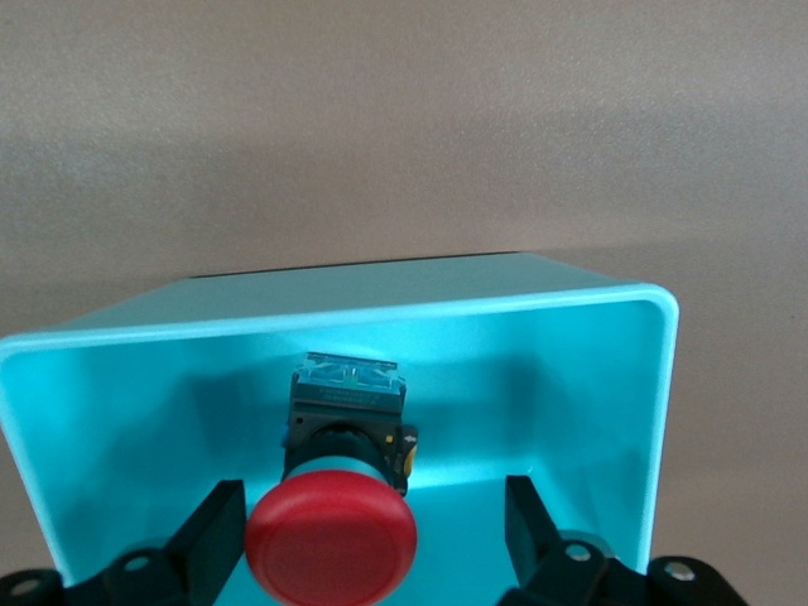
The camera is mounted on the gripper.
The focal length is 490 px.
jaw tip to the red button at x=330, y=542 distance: 62 millimeters.
